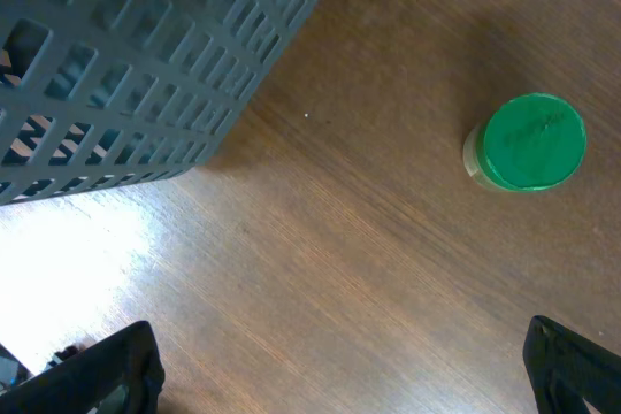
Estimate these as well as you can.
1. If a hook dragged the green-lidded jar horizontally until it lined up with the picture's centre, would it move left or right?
left
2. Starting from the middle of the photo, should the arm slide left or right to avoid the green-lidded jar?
left
